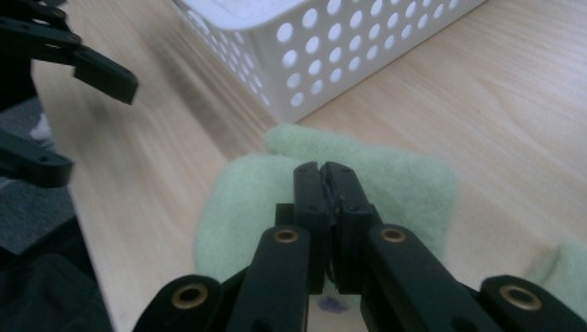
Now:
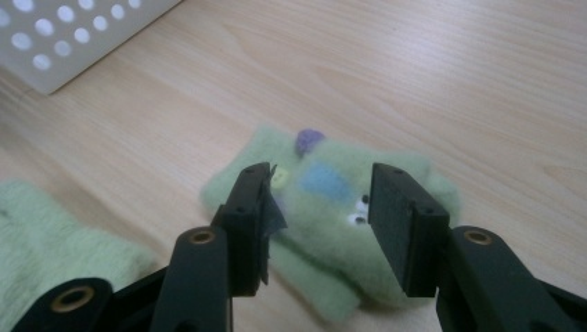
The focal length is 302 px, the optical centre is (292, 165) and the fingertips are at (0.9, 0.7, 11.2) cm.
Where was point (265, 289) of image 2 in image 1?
out of view
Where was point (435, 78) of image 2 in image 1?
out of view
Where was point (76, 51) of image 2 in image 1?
[324, 90]
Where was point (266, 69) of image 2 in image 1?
[543, 149]
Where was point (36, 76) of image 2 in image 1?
[286, 112]
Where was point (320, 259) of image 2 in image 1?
out of view
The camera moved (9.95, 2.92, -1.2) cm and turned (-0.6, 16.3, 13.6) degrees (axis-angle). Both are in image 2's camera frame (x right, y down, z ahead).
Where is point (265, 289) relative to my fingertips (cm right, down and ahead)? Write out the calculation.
Match in image 1: out of view, so can't triangulate
Depth by eye ≈ 13.9 cm
Right of the camera = (x − centre x) × depth ÷ focal length = (265 − 292) × 13.9 ÷ 302 = -1.2 cm
Down from the camera = (y − centre y) × depth ÷ focal length = (289 − 165) × 13.9 ÷ 302 = 5.7 cm
Offset = (right, down, depth) − fingertips = (-1.2, 5.7, 13.9) − (0.9, 0.7, 11.2) = (-2.1, 5.0, 2.7) cm
Between the fingers? no
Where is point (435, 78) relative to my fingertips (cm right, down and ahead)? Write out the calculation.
Match in image 1: out of view, so can't triangulate
Depth by eye ≈ 19.7 cm
Right of the camera = (x − centre x) × depth ÷ focal length = (435 − 292) × 19.7 ÷ 302 = 9.3 cm
Down from the camera = (y − centre y) × depth ÷ focal length = (78 − 165) × 19.7 ÷ 302 = -5.7 cm
Offset = (right, down, depth) − fingertips = (9.3, -5.7, 19.7) − (0.9, 0.7, 11.2) = (8.4, -6.4, 8.5) cm
Between the fingers? no
